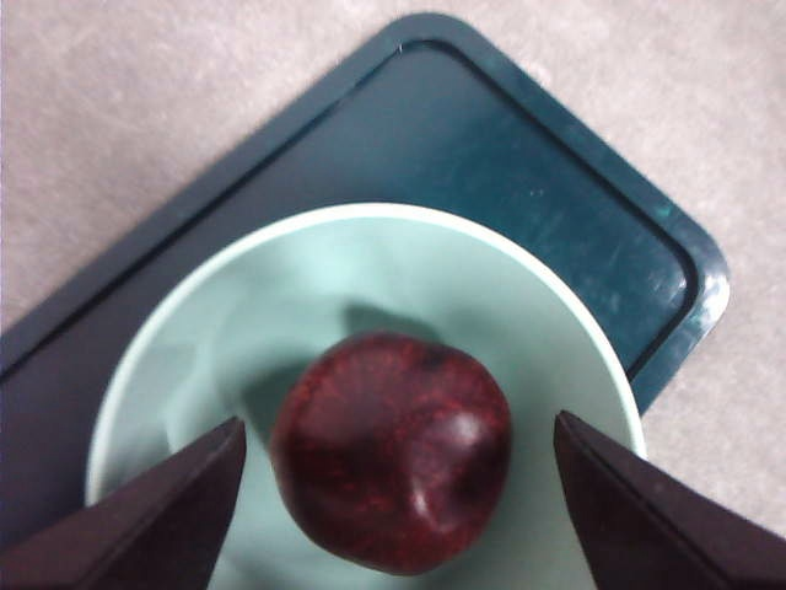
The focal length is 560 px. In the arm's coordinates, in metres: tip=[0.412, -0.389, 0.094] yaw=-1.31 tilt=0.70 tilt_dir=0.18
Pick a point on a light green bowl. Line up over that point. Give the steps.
Light green bowl: at (367, 245)
Going straight down, the gripper lands at: (406, 429)
Error right in the image ≈ -0.009 m
Error up in the image ≈ 0.053 m
Image right, in the arm's axes = (cos(yaw), sin(yaw)) = (cos(-1.31), sin(-1.31)) = (0.258, -0.966)
Image up, in the arm's axes = (-sin(yaw), cos(yaw)) = (0.966, 0.258)
Move = error right · image right + error up · image up = -0.009 · (0.258, -0.966) + 0.053 · (0.966, 0.258) = (0.049, 0.022) m
Target = tip + move = (0.412, -0.389) + (0.049, 0.022) = (0.461, -0.367) m
Length of the move = √(0.049² + 0.022²) = 0.054 m
Lined up already (within 0.02 m)? 0.054 ≥ 0.02, so no
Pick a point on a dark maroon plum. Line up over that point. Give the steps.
Dark maroon plum: at (393, 455)
Going straight down, the gripper lands at: (406, 429)
Error right in the image ≈ -0.003 m
Error up in the image ≈ -0.006 m
Image right, in the arm's axes = (cos(yaw), sin(yaw)) = (cos(-1.31), sin(-1.31)) = (0.258, -0.966)
Image up, in the arm's axes = (-sin(yaw), cos(yaw)) = (0.966, 0.258)
Move = error right · image right + error up · image up = -0.003 · (0.258, -0.966) + (-0.006) · (0.966, 0.258) = (-0.007, 0.001) m
Target = tip + move = (0.412, -0.389) + (-0.007, 0.001) = (0.405, -0.388) m
Length of the move = √((-0.007)² + 0.001²) = 0.007 m
Lined up already (within 0.02 m)? 0.007 < 0.02, so yes
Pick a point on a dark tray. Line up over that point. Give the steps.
Dark tray: at (491, 137)
Going straight down, the gripper lands at: (406, 429)
Error right in the image ≈ 0.038 m
Error up in the image ≈ 0.114 m
Image right, in the arm's axes = (cos(yaw), sin(yaw)) = (cos(-1.31), sin(-1.31)) = (0.258, -0.966)
Image up, in the arm's axes = (-sin(yaw), cos(yaw)) = (0.966, 0.258)
Move = error right · image right + error up · image up = 0.038 · (0.258, -0.966) + 0.114 · (0.966, 0.258) = (0.120, -0.007) m
Target = tip + move = (0.412, -0.389) + (0.120, -0.007) = (0.532, -0.396) m
Length of the move = √(0.120² + (-0.007)²) = 0.120 m
Lined up already (within 0.02 m)? 0.120 ≥ 0.02, so no
